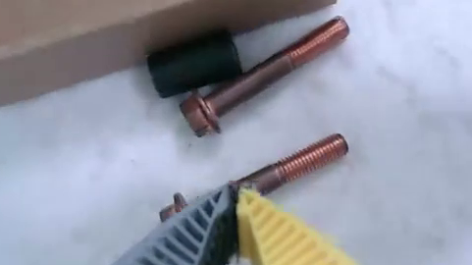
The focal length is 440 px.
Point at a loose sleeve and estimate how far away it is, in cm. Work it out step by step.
Location: (193, 64)
Endpoints: (152, 77), (237, 51)
Size in the image = √((237 − 152)² + (77 − 51)²) = 89 px
Actual size ≈ 4.2 cm
Distance = focal length × actual size ÷ size in the image = 440 × 4.2 ÷ 89 = 20.8 cm
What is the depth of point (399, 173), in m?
0.221
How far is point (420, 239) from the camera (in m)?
0.218
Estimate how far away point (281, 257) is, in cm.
10.4
